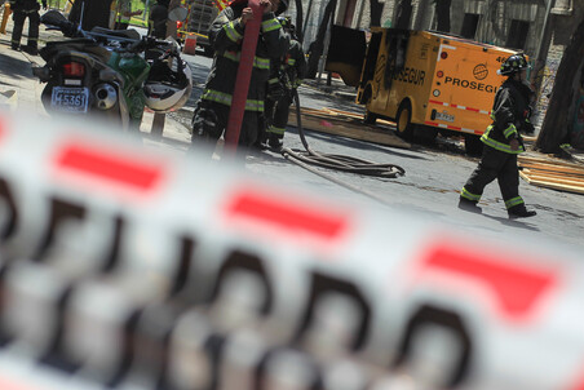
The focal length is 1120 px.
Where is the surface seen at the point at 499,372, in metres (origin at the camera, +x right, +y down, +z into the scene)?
(0.30, 0.26, 1.62)

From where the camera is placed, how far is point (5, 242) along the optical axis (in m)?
1.99

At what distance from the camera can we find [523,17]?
3295cm

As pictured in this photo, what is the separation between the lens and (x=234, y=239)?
1804mm

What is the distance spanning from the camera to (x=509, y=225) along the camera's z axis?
462 inches

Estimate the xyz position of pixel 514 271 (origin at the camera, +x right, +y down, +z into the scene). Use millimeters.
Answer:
(332, 115, 1666)

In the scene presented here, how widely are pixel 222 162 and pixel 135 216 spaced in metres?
7.20

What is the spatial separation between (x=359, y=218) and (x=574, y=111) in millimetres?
28596

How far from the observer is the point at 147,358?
6.21 ft

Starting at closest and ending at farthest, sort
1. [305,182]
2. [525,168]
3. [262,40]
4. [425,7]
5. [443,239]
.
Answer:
1. [443,239]
2. [262,40]
3. [305,182]
4. [525,168]
5. [425,7]

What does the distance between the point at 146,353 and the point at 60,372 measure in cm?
18

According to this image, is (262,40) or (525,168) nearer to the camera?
(262,40)

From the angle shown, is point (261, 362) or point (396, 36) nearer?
point (261, 362)

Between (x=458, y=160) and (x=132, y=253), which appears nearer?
(x=132, y=253)

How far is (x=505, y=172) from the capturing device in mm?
12096

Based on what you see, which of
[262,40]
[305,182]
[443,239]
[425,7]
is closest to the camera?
[443,239]

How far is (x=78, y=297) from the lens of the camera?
6.35ft

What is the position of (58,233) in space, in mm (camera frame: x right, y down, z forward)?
(-406, 66, 1957)

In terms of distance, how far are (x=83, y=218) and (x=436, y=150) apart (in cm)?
1896

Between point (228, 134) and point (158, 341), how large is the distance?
7237mm

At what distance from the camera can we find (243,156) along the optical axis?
9.36m

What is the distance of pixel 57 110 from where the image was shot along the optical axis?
772 cm

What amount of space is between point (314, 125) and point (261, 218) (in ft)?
57.7
